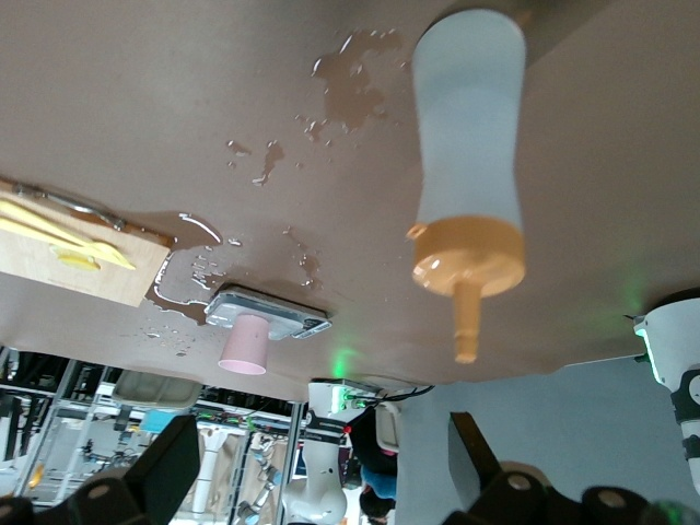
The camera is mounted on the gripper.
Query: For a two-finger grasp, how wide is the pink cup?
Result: 6.4 cm
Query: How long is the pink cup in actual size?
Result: 10.1 cm
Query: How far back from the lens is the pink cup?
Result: 66.4 cm
